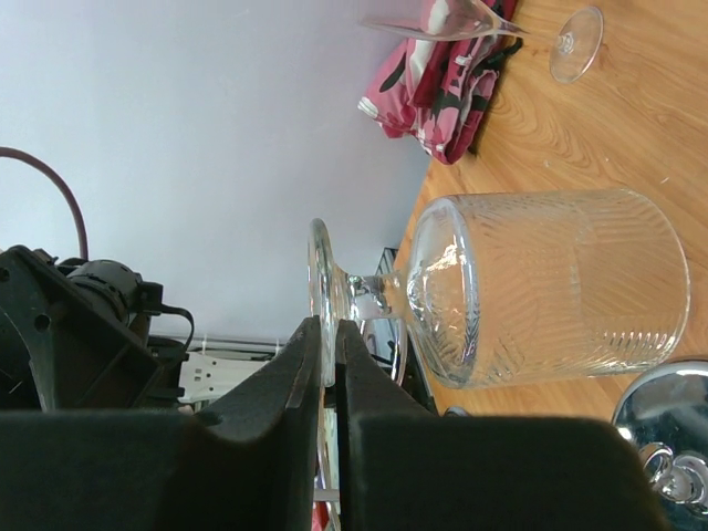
How far does point <374, 120> sit from point <180, 35>?
a: 18 inches b: 12 inches
=> b
How far from point <214, 278> is point <333, 228>?
a: 22 inches b: 10 inches
=> b
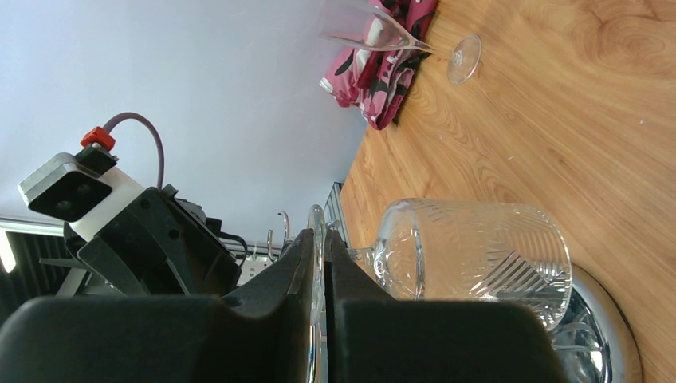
How far does point <623, 63> sit from point <128, 43>?
a: 31 inches b: 52 inches
=> a
How far from point <425, 309> is point <249, 49>?
a: 16 inches b: 31 inches c: 58 inches d: 8 inches
=> b
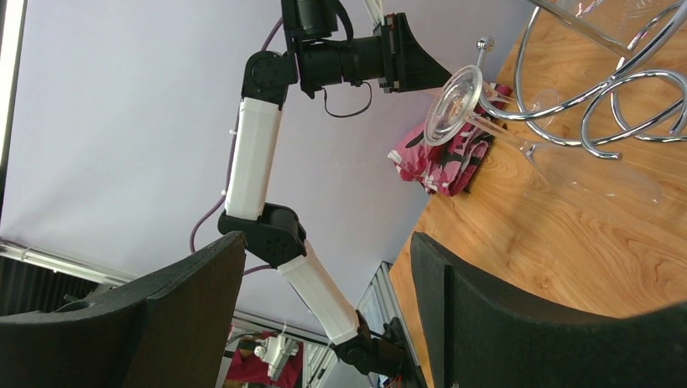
How far does point <621, 282> sit from point <173, 59>?
a: 58 inches b: 19 inches c: 33 inches
=> c
How far from point <525, 351> is point <652, 90>?
a: 20 inches b: 83 inches c: 33 inches d: 52 inches
=> a
